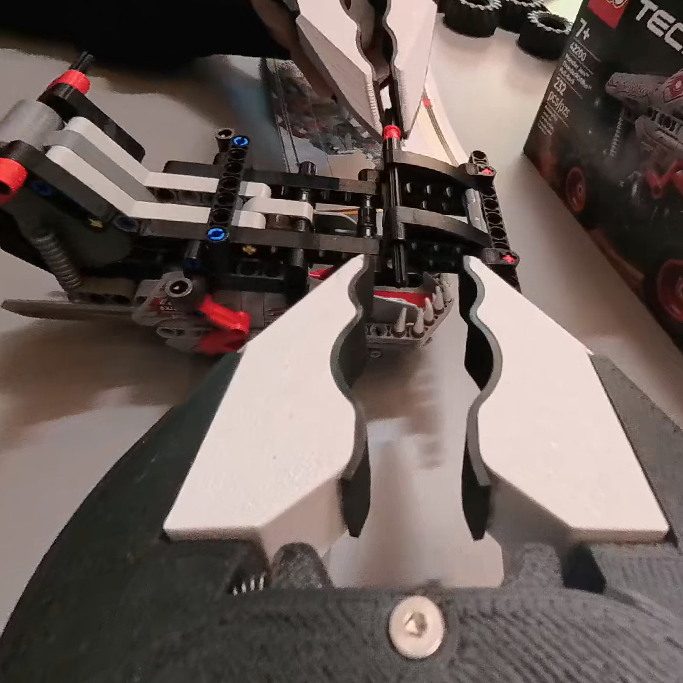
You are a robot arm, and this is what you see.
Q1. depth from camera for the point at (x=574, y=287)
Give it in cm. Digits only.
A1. 25.4

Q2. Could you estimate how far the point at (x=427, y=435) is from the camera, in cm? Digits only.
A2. 20.3

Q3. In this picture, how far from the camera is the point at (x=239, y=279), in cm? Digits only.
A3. 16.5

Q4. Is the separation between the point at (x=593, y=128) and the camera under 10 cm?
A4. No

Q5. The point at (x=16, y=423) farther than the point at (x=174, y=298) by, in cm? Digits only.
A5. 3.7

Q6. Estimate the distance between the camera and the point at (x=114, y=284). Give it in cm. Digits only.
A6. 18.2

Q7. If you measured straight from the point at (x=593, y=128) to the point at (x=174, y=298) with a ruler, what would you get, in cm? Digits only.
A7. 25.1

